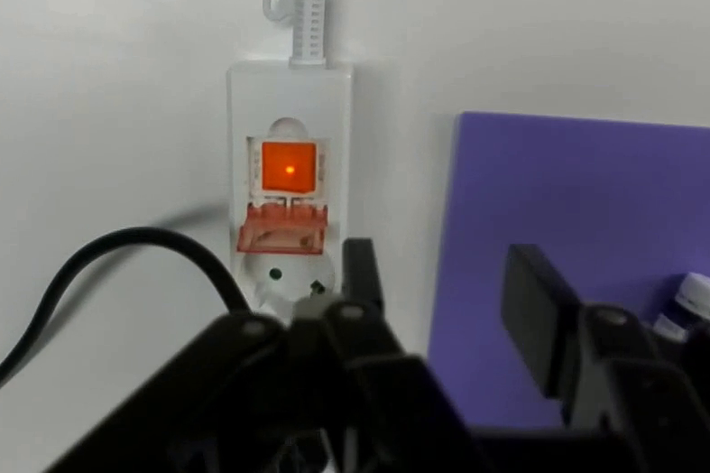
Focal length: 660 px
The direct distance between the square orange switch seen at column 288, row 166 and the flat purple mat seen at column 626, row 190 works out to 15.7 centimeters.
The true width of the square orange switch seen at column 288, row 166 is 2.2 centimeters.
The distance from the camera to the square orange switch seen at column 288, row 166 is 26.5 centimeters.
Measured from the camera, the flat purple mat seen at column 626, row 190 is 30.2 centimeters away.
